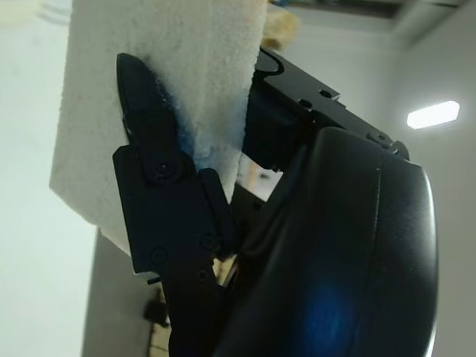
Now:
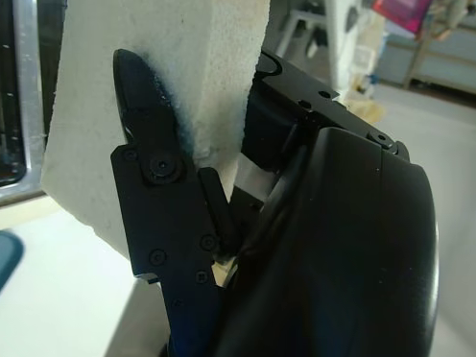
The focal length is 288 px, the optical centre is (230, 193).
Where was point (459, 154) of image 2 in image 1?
[369, 63]
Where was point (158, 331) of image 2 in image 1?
[135, 293]
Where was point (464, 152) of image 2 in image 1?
[373, 59]
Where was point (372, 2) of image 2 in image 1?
out of view
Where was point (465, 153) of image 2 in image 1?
[374, 60]
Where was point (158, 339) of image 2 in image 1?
[137, 300]
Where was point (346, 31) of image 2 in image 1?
out of view
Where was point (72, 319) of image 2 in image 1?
[43, 252]
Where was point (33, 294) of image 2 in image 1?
out of view
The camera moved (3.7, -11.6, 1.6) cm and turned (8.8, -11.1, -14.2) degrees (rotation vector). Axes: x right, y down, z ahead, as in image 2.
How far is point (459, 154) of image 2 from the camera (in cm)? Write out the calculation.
Match in image 1: (369, 63)
Lens distortion: small
With the camera's turn undone = (369, 63) rotated by (-8.8, 11.1, 14.2) degrees = (462, 147)
Shift in y = 147 − 154 = -7 px, too small to triangulate
Estimated depth ≈ 441.1 cm
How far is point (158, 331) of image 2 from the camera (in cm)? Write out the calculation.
Match in image 1: (135, 293)
Lens distortion: small
With the camera's turn undone = (135, 293) rotated by (-8.8, 11.1, 14.2) degrees = (163, 318)
Shift in y = 318 − 331 = -13 px
Pixels from centre = 318 − 193 = 125 px
Depth = (focal length × move down − pixels from centre × move ahead) ÷ shift = (288 × (-11.6) − 125 × 1.6) ÷ (-13) = (-3340.8 − 200) ÷ (-13) = -3540.8 ÷ (-13) = 272.4 cm
